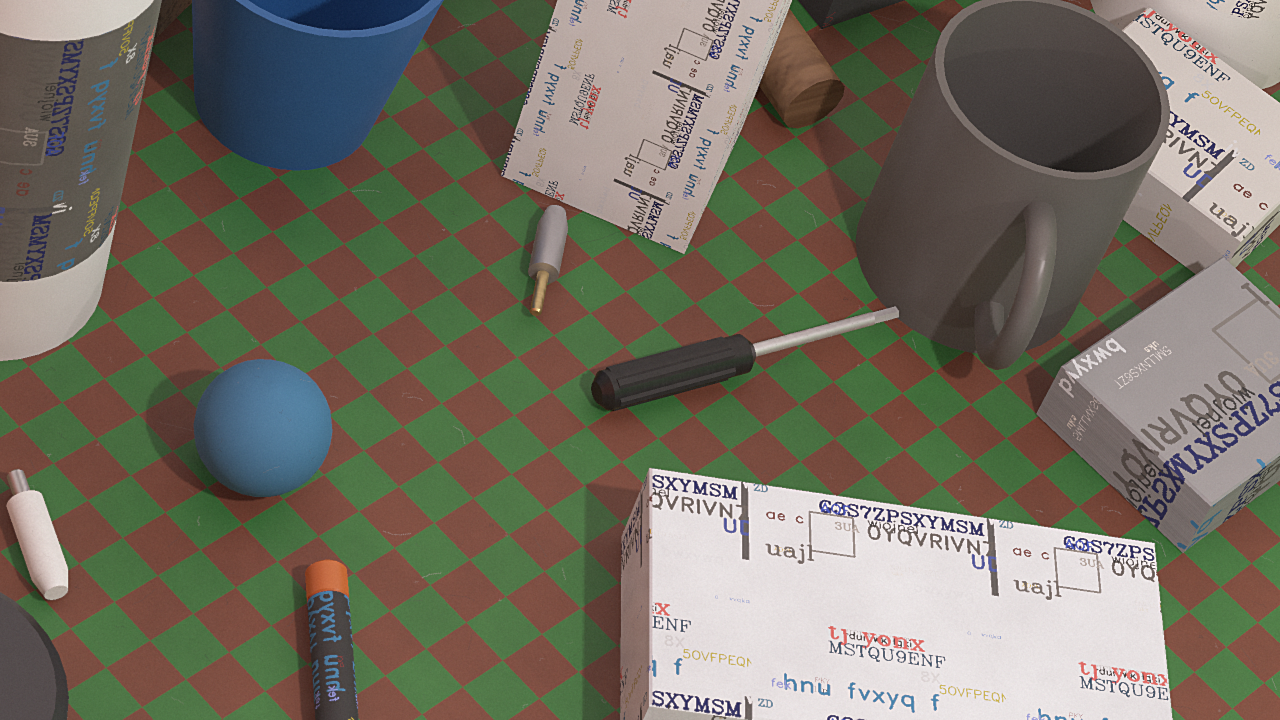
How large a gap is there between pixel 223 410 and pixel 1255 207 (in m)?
0.39

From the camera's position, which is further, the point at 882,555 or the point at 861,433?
the point at 861,433

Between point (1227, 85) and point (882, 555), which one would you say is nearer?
point (882, 555)

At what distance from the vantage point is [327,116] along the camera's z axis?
1.24 metres

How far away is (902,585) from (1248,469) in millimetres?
148

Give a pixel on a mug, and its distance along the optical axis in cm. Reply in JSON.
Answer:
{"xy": [996, 211], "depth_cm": 123.3}

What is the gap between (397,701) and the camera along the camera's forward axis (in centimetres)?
114.3

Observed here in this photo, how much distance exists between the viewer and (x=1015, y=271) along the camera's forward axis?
125.3cm

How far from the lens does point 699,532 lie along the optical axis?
1161 mm

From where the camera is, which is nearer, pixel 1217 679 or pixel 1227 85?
pixel 1217 679

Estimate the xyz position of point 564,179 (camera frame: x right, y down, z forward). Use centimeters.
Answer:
(-2.6, -6.1, 127.5)

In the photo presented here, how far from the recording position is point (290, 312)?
1226 mm

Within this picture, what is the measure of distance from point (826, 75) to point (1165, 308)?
144 millimetres

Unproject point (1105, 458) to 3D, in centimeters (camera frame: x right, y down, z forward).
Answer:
(15.6, 3.3, 126.0)

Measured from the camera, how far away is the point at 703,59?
1.22 meters

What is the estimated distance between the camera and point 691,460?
1.23 m

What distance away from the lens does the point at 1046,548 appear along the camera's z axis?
3.904 feet

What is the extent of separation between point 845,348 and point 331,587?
0.22 metres
